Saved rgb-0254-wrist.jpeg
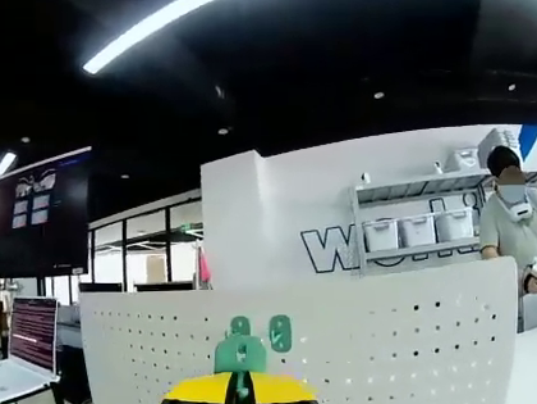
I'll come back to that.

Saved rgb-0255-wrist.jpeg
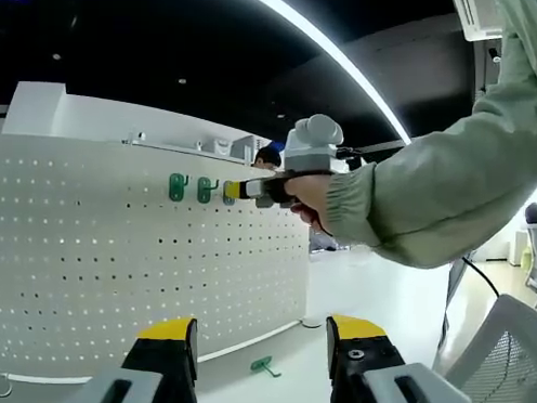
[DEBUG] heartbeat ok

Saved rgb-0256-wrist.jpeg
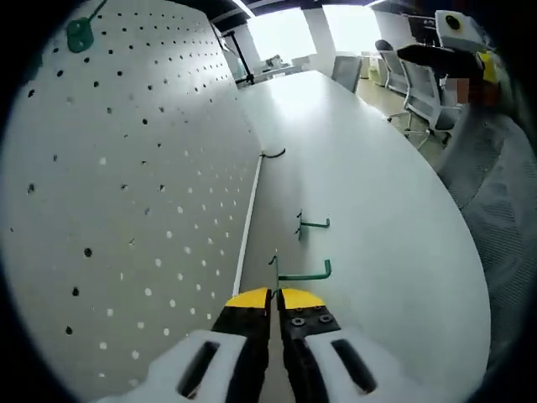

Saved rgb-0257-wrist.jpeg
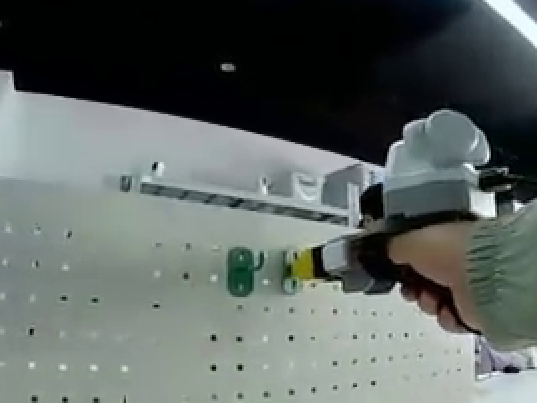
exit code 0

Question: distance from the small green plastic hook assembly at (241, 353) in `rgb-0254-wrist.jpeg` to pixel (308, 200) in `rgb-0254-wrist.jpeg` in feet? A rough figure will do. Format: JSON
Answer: {"answer_ft": 9}

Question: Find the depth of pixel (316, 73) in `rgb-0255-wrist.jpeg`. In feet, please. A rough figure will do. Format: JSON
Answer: {"answer_ft": 9}

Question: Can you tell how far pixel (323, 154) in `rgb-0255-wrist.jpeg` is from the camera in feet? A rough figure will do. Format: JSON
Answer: {"answer_ft": 1}

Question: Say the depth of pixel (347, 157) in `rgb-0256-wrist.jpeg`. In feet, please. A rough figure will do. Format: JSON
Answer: {"answer_ft": 1}

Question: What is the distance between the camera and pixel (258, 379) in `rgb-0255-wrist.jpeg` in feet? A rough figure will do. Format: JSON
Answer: {"answer_ft": 1}

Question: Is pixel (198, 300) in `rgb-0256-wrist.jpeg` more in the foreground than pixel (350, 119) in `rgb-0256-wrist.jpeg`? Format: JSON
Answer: {"answer": true}

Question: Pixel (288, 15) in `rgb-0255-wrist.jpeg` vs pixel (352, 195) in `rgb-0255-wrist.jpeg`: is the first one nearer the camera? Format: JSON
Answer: {"answer": false}

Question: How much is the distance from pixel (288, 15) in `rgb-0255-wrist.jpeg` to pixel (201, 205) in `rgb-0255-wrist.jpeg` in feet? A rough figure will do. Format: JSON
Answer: {"answer_ft": 6}

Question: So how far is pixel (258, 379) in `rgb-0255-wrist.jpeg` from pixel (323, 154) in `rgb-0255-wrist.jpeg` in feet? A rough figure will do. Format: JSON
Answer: {"answer_ft": 1}

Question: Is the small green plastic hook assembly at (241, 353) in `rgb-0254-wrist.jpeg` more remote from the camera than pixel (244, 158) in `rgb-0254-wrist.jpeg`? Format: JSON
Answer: {"answer": false}

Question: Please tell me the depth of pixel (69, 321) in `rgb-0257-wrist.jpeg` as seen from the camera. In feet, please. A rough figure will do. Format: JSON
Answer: {"answer_ft": 1}

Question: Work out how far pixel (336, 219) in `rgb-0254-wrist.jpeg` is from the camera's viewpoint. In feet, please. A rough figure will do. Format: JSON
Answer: {"answer_ft": 9}

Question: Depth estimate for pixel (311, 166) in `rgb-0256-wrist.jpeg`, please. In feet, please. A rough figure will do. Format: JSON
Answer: {"answer_ft": 1}

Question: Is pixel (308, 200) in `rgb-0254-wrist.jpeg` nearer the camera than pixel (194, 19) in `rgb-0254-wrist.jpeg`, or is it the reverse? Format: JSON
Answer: {"answer": "pixel (194, 19) in `rgb-0254-wrist.jpeg`"}

